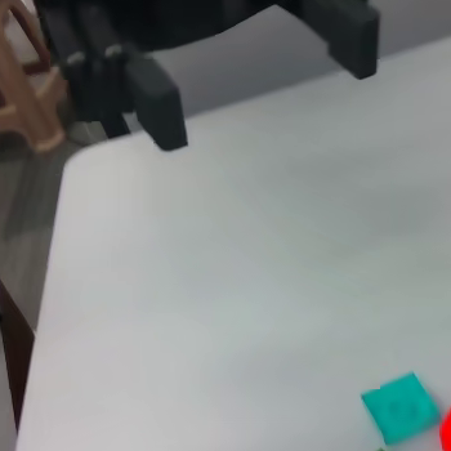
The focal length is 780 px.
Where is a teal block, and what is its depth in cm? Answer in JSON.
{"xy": [402, 409], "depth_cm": 39.8}
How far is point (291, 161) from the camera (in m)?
0.623
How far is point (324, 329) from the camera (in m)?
0.472
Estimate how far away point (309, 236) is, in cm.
54.3
